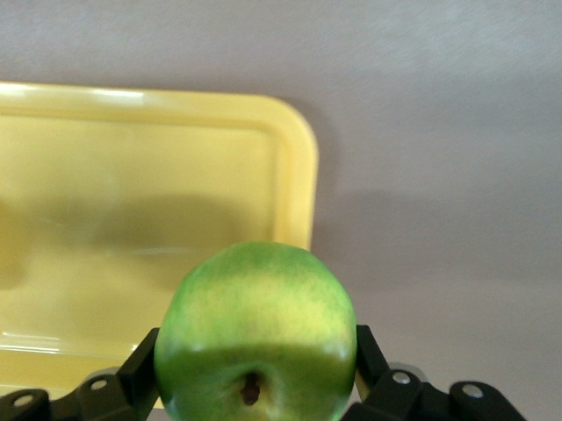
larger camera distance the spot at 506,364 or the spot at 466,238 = spot at 506,364
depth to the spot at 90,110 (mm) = 209
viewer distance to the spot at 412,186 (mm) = 236
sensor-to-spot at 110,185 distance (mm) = 243
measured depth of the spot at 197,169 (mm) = 235
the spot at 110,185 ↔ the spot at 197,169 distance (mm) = 66
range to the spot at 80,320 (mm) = 295
